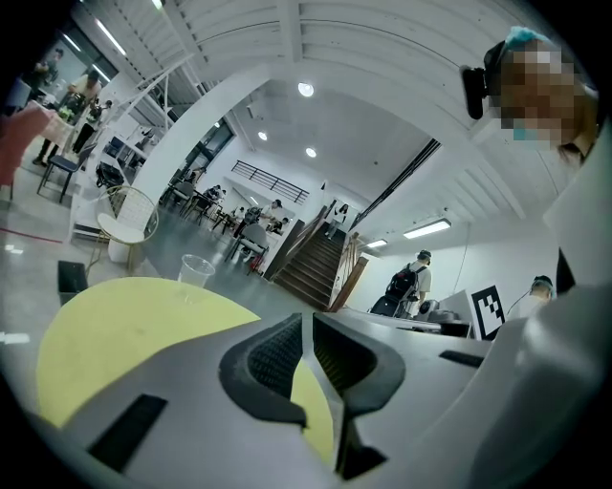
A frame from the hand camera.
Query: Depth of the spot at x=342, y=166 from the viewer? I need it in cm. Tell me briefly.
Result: The spot at x=342, y=166 sits 590.3 centimeters from the camera.
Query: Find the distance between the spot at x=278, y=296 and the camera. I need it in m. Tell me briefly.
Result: The spot at x=278, y=296 appears at a camera distance of 2.133 meters.
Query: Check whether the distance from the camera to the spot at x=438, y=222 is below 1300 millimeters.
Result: no
